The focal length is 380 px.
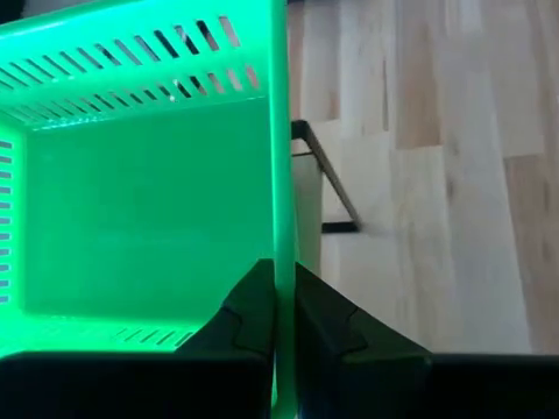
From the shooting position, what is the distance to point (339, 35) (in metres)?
0.44

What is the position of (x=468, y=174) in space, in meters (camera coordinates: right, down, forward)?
(0.160, -0.030, 0.332)

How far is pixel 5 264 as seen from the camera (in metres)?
0.18

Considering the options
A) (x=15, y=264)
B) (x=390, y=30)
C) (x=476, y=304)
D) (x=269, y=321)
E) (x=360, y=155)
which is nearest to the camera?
(x=269, y=321)

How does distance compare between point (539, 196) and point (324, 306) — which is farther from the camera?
point (539, 196)

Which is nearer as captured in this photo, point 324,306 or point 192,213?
point 324,306

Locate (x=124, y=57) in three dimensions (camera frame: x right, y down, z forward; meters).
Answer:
(-0.061, -0.060, 0.144)

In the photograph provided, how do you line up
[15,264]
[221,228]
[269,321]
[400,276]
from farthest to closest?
[400,276] > [15,264] > [221,228] > [269,321]

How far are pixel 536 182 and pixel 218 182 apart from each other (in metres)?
0.27

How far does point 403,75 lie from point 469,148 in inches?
4.07

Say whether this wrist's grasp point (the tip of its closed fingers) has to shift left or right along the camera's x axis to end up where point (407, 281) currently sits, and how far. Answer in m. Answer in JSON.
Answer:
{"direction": "right", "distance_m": 0.103}

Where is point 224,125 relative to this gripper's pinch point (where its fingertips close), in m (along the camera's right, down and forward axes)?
(-0.027, -0.059, 0.063)

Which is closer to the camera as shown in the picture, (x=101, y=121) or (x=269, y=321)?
(x=269, y=321)

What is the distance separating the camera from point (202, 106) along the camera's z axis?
17.6cm

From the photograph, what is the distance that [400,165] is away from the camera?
1.169ft

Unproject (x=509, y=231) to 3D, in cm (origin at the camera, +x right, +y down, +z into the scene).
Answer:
(17.8, 1.7, 30.6)

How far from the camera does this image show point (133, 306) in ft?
0.57

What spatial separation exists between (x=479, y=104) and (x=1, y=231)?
0.38m

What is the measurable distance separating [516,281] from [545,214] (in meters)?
0.06

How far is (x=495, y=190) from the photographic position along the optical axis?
32.0cm

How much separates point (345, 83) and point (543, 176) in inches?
7.92

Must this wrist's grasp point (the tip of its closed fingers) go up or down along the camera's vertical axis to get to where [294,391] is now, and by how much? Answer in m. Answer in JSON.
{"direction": "down", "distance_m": 0.022}

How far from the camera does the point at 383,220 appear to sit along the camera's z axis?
1.127ft

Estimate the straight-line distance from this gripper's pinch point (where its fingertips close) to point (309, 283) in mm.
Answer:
23

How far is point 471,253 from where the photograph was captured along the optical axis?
31.0 centimetres

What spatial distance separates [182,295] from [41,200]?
0.10 metres

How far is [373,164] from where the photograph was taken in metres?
0.37
